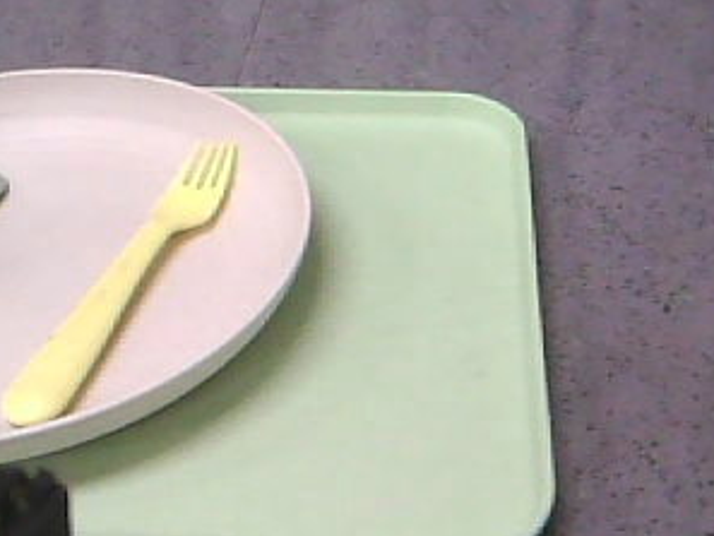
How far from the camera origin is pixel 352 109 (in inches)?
21.41

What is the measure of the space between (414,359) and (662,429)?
3.38 inches

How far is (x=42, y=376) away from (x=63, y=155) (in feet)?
0.447

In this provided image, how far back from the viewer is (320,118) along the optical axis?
54.3cm

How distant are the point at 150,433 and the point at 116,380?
27 mm

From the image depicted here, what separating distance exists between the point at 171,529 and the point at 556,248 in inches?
7.56

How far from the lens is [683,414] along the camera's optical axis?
39.4cm

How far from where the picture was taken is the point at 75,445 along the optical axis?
1.267 ft

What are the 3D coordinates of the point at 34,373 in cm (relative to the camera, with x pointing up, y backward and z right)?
(-3.6, -40.4, -10.9)

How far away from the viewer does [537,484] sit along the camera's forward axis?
0.360 m

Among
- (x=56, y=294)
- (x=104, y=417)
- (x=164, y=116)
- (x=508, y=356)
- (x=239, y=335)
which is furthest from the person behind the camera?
(x=164, y=116)

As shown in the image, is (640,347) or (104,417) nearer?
(104,417)

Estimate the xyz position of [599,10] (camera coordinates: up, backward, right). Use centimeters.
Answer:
(13.9, -63.4, 13.1)

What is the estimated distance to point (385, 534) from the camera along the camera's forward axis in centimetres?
35.5

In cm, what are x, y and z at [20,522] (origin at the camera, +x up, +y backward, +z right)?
(-2.2, -10.4, -2.9)

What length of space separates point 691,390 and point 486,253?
0.318 feet

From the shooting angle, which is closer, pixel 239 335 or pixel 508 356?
pixel 239 335

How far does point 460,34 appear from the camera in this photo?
0.615m

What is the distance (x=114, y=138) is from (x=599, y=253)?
8.34 inches

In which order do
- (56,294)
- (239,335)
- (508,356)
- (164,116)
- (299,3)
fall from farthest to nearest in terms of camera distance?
(299,3), (164,116), (56,294), (508,356), (239,335)

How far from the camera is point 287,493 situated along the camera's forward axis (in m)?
0.368

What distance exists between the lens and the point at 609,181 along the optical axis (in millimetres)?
502

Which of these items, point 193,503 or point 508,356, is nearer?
point 193,503
